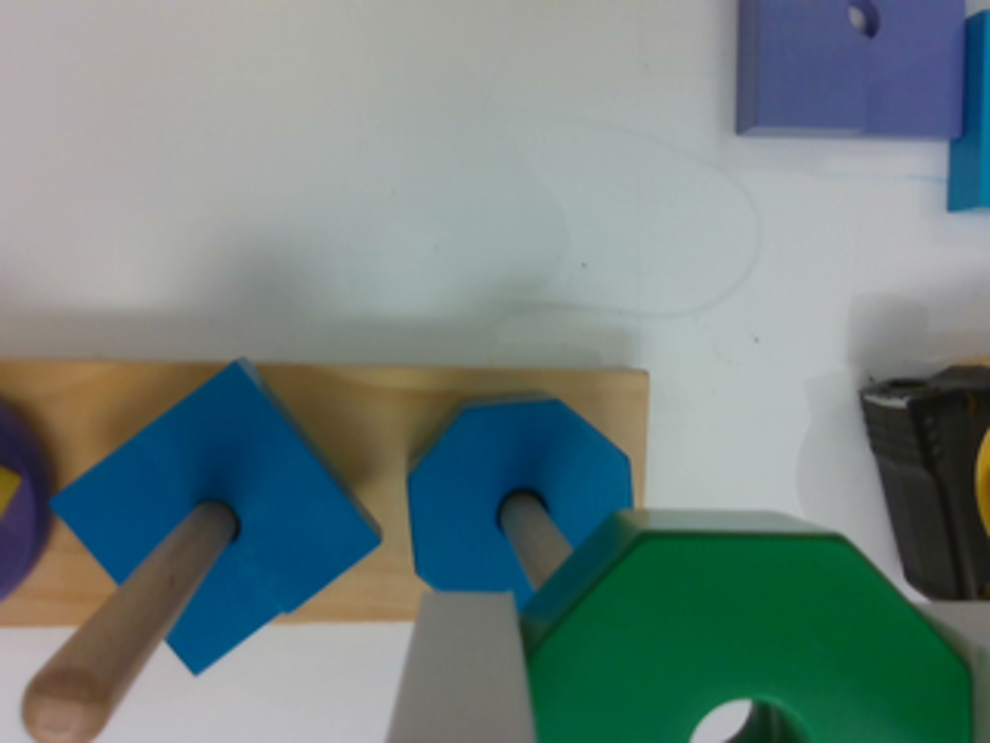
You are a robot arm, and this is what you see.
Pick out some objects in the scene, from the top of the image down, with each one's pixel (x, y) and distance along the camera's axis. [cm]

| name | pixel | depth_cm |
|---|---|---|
| purple square block | [805, 66] | 32.5 |
| wooden peg board | [369, 422] | 31.6 |
| blue square block | [230, 441] | 27.4 |
| blue octagonal block | [459, 487] | 29.1 |
| purple round block | [26, 521] | 29.1 |

